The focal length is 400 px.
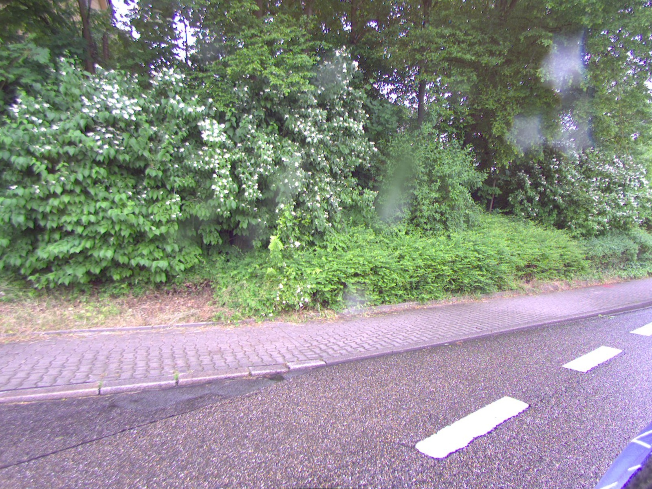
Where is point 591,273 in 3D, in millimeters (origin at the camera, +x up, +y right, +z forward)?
(-818, 7852, 12119)

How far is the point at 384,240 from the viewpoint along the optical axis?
8639mm

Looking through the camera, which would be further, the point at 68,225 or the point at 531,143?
the point at 531,143

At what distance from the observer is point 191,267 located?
713 cm

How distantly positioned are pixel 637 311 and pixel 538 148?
5209 mm

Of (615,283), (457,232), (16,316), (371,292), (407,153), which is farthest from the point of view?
(615,283)

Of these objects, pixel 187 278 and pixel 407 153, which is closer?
pixel 187 278

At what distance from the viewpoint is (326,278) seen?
23.2ft

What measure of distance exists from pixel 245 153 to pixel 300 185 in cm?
110

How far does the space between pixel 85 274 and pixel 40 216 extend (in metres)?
1.02

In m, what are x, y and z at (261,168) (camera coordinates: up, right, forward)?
(1.17, -1.05, 6.51)

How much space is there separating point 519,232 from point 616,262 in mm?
5271

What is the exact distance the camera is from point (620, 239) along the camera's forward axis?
1326 cm

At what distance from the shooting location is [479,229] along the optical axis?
1027cm

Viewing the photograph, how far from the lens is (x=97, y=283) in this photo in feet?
22.2

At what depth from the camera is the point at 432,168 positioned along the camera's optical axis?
9948mm

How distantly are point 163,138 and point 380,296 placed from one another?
465 centimetres

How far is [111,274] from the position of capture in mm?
6459

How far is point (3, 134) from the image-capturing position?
5397 millimetres

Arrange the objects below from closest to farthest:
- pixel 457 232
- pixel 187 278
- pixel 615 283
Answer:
pixel 187 278 → pixel 457 232 → pixel 615 283

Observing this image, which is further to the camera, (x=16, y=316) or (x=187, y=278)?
(x=187, y=278)

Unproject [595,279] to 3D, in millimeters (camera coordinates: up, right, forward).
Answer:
(-977, 7885, 11961)

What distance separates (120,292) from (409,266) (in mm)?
5148
